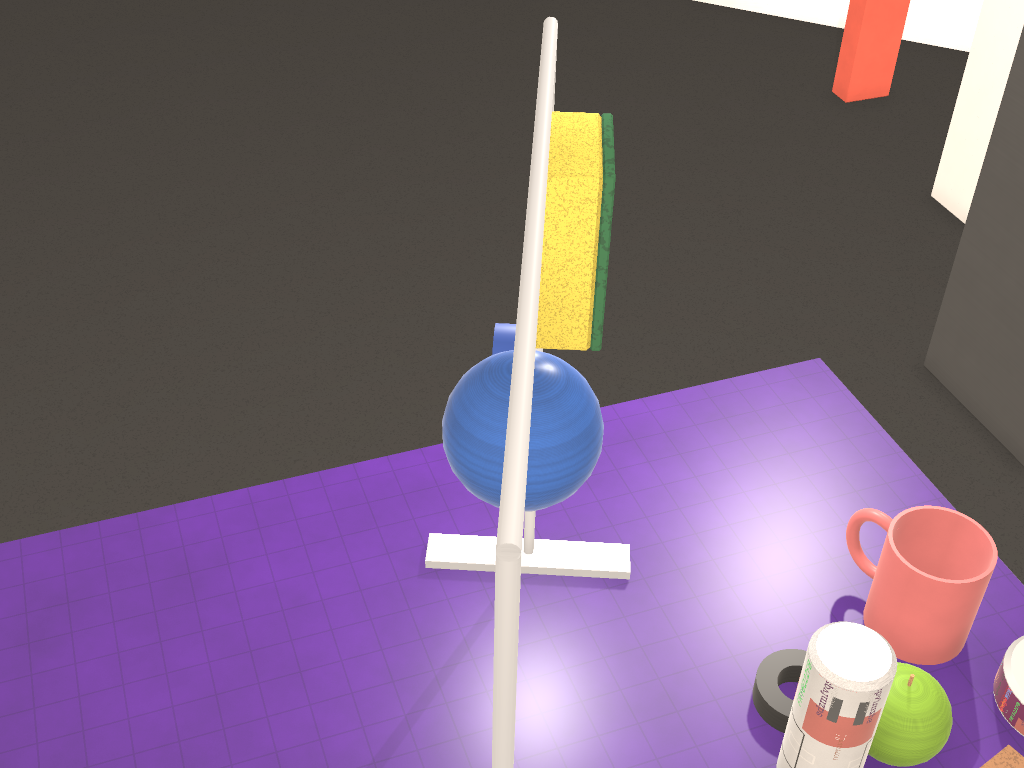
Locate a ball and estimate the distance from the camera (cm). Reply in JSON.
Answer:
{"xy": [552, 430], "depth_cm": 48.0}

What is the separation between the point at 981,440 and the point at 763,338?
454mm

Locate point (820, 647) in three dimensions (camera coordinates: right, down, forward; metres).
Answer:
(0.187, 0.160, 0.752)

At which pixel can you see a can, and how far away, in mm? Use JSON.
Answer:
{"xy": [838, 698], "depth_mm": 741}

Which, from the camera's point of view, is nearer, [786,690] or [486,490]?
[486,490]

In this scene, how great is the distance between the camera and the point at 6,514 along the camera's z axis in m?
2.032

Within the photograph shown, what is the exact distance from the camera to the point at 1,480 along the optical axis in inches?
82.42

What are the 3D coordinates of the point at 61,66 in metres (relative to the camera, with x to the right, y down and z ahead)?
(-1.208, -0.851, 3.324)

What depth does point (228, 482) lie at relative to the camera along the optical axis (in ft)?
6.893

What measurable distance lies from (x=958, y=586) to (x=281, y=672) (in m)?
0.481

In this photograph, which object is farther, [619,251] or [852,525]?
[619,251]

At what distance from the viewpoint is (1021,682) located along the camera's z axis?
85.7 cm

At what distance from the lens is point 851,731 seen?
757 mm

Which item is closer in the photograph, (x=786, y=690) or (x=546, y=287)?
(x=546, y=287)

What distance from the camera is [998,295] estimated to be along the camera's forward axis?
2.140m

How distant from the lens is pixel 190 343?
94.36 inches

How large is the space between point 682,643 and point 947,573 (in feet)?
0.689

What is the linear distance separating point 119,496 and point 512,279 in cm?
93.0

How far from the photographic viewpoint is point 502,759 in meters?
0.450
